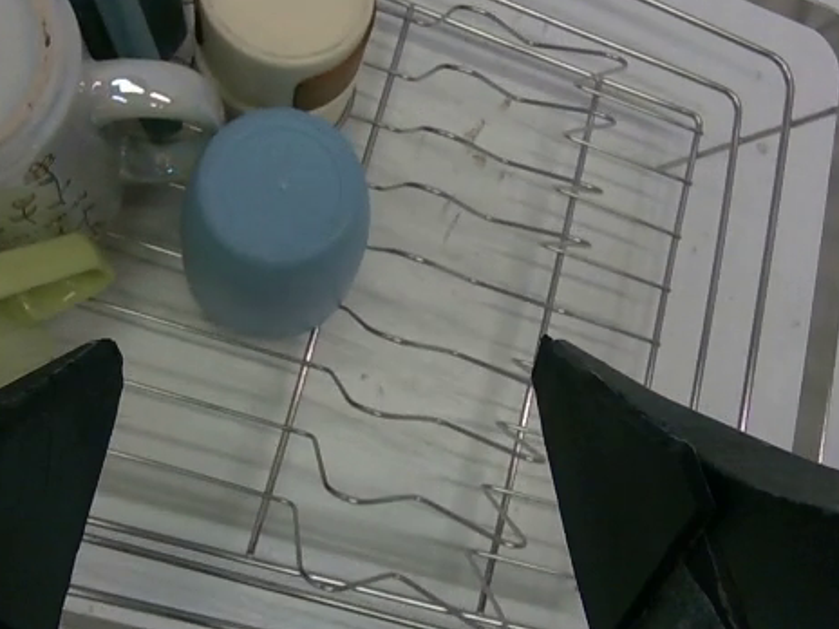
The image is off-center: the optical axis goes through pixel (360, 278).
Give the 3D coordinates of the light blue tumbler relative to the camera origin, in centimeters, with the axis convention x forward, y left, z up.
(21.5, 2.6, 1.7)
Determine the 3D coordinates of the tan-banded cup in the camera frame, defined as x forward, y left, z up, and express them in centimeters.
(25.2, 2.7, 9.9)
